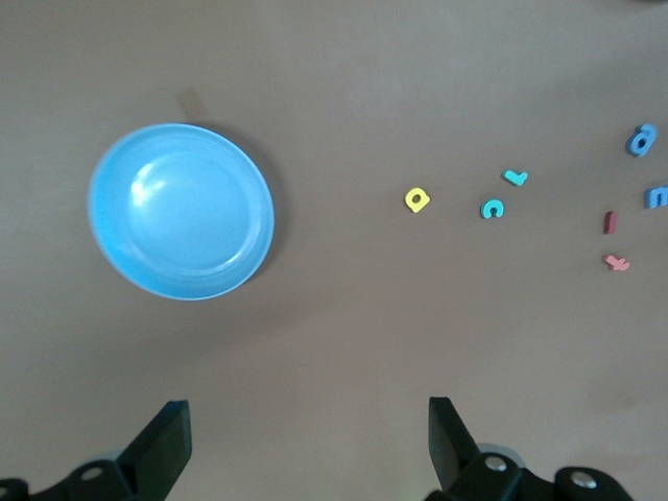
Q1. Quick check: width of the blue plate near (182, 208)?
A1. Around 197 mm, I'd say.

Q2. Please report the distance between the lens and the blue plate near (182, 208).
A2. About 459 mm.

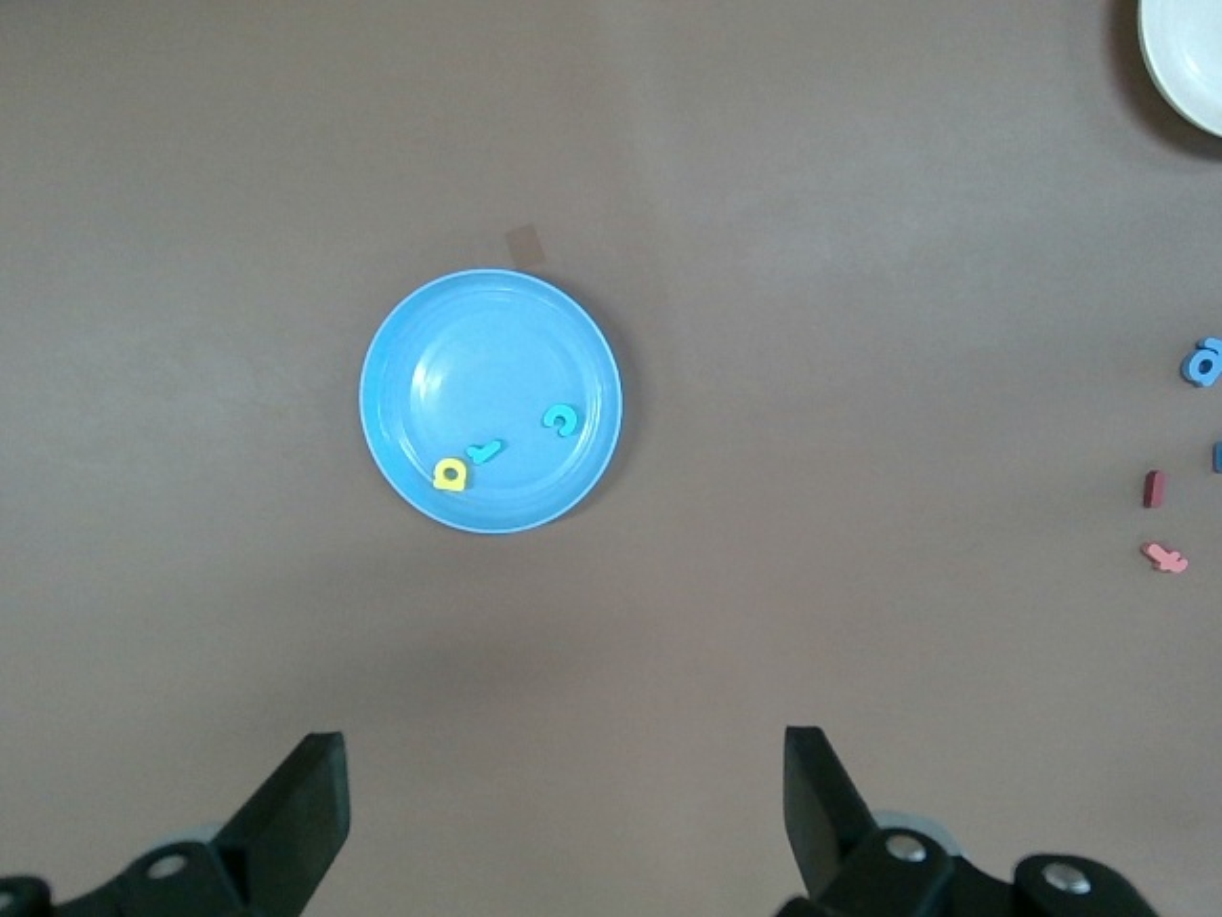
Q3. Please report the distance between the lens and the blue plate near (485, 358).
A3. About 566 mm.

